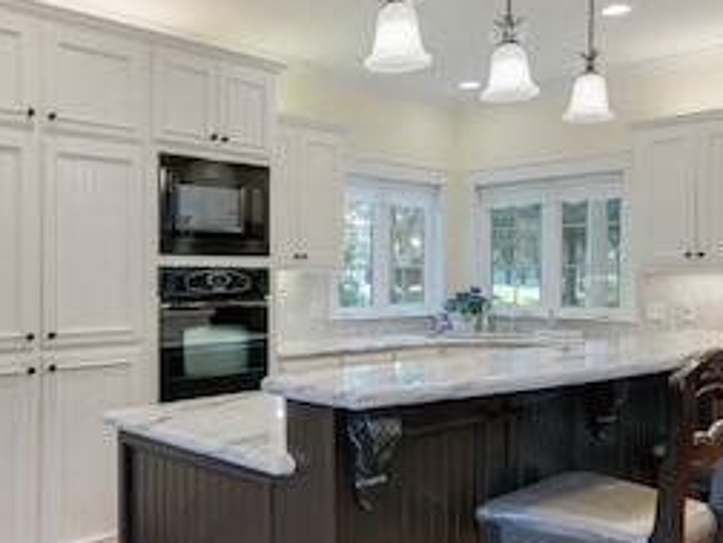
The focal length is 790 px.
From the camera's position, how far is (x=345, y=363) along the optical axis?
4.83 m

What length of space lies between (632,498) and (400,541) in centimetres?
60

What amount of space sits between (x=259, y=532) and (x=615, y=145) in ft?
14.1

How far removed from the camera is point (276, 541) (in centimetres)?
176

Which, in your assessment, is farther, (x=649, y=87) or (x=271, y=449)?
(x=649, y=87)

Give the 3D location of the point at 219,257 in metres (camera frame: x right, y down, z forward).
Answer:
(-0.71, -0.07, 3.81)

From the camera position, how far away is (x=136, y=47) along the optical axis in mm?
3477

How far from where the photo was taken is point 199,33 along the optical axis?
4.53 metres

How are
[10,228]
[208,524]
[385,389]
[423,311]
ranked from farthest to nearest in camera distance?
1. [423,311]
2. [10,228]
3. [208,524]
4. [385,389]

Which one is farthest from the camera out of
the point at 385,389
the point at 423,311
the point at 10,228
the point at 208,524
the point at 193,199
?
the point at 423,311

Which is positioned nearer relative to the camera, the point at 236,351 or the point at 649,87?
the point at 236,351

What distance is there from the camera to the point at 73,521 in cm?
329

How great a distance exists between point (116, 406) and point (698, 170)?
138 inches

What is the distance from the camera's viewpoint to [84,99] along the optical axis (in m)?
3.30

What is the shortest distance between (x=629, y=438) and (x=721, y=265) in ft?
7.92

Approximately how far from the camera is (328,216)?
16.3 feet

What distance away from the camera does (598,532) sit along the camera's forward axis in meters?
1.78

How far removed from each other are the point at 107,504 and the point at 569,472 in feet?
6.88

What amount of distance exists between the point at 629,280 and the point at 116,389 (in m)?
3.48

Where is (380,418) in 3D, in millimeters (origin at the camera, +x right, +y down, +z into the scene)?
(31, 309, 1670)

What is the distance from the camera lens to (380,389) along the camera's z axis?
1.59 metres

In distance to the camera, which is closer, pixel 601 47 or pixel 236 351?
pixel 236 351

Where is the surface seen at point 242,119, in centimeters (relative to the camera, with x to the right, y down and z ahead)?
(-61, -76, 394)
